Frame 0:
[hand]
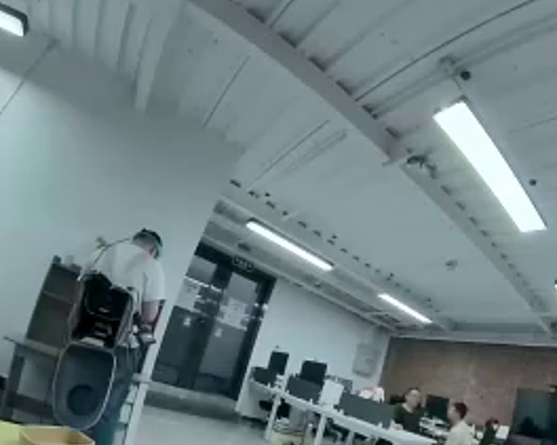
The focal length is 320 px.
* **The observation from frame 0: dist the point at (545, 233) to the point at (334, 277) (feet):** 9.7
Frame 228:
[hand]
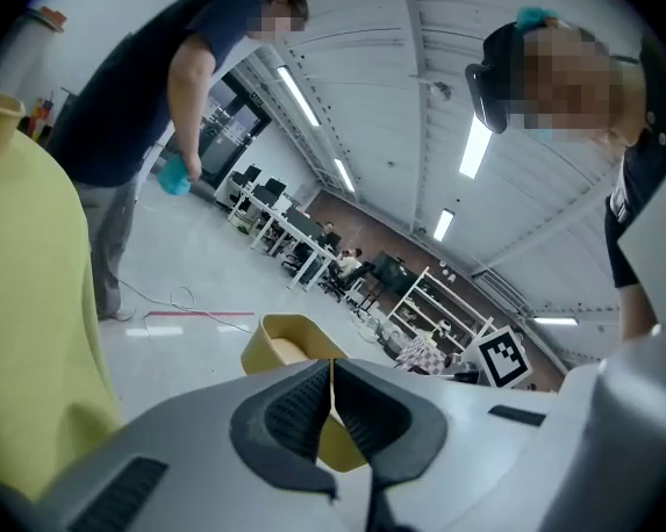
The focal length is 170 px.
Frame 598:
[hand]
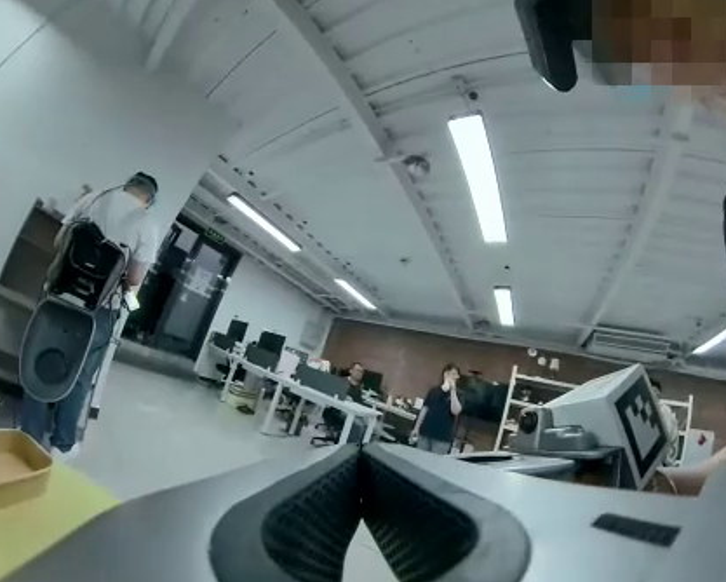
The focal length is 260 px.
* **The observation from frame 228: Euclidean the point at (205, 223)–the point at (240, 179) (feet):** 6.0
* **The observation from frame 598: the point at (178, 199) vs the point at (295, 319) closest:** point at (178, 199)
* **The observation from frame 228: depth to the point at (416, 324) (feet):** 12.5
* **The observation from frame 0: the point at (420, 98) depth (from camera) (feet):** 6.5
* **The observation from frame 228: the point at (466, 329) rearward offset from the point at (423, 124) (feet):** 5.2
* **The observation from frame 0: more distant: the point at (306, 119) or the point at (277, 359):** point at (277, 359)
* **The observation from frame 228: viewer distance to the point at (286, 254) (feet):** 14.4
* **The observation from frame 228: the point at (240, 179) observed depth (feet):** 11.6
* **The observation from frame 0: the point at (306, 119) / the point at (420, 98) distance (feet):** 3.0
